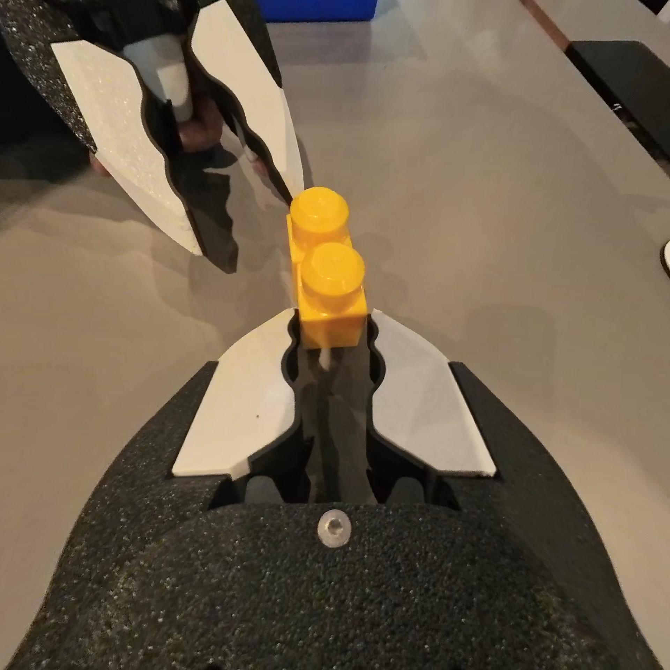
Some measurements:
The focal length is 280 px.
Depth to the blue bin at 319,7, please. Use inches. 11.5
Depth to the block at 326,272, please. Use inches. 4.4
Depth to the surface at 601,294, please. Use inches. 7.4
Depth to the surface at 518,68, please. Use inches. 11.5
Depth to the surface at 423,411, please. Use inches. 3.0
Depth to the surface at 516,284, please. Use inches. 7.3
